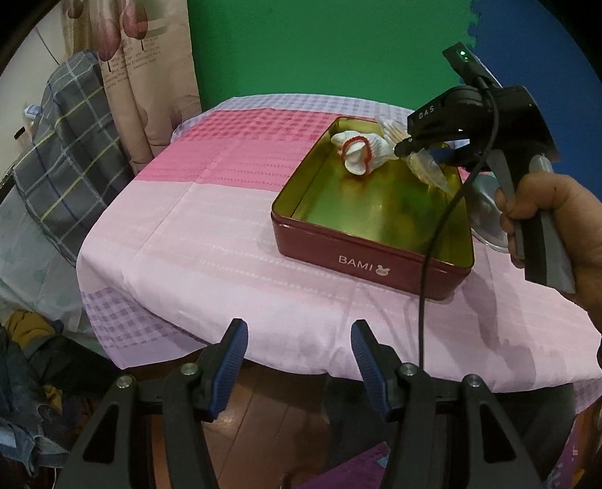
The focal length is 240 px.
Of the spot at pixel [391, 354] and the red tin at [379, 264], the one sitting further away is the red tin at [379, 264].
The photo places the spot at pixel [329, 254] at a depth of 19.2 centimetres.
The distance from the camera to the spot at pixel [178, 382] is 6.2 centimetres.
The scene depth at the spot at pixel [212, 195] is 28.8 centimetres.
